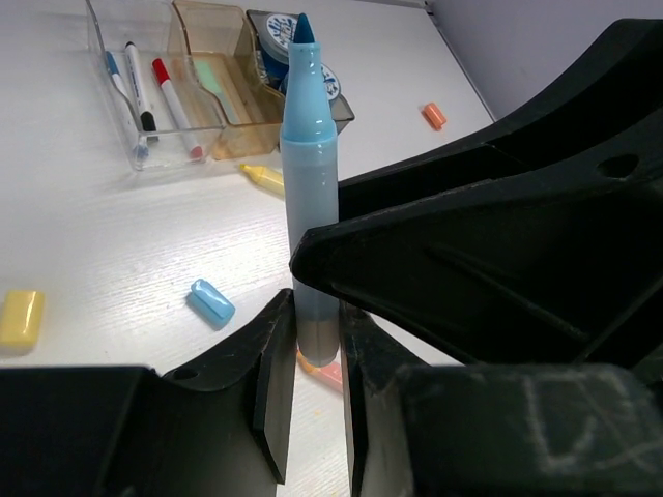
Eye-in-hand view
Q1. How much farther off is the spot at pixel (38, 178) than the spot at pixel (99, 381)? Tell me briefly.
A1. About 31.1 centimeters further away.

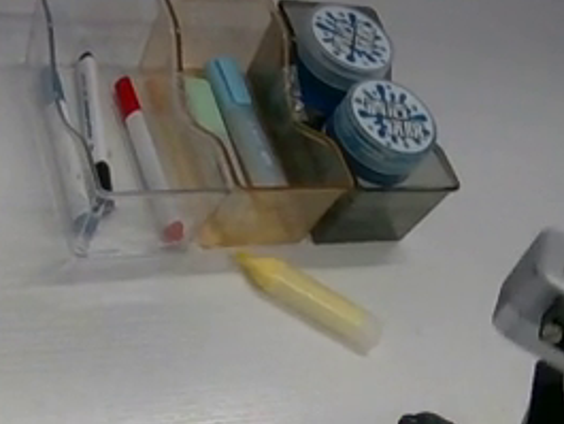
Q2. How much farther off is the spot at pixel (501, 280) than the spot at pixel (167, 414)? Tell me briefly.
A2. About 18.0 centimeters further away.

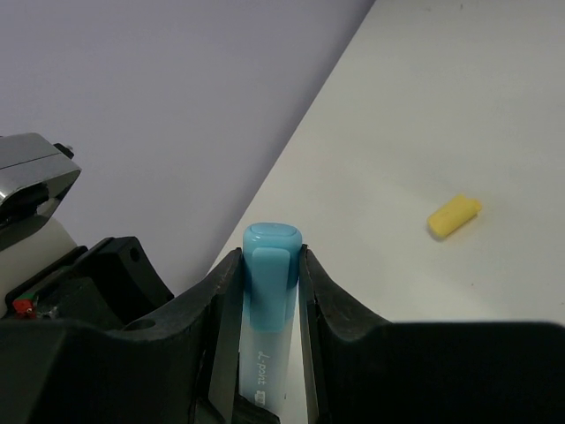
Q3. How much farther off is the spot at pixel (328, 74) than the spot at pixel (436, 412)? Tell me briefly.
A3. About 57.2 centimeters further away.

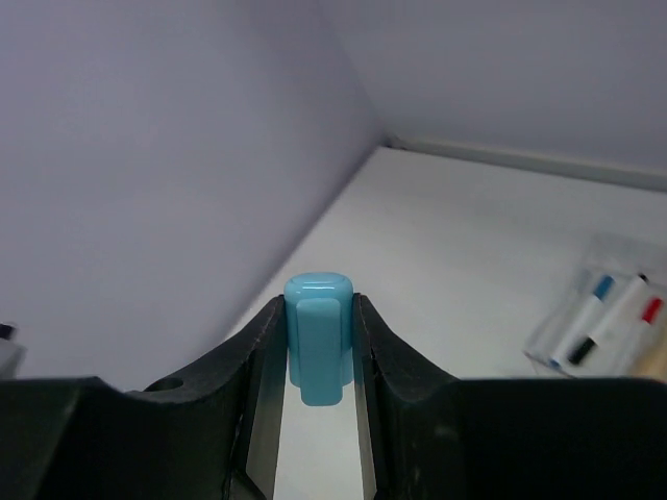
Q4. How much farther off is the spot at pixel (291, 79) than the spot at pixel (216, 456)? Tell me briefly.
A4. About 61.2 centimeters further away.

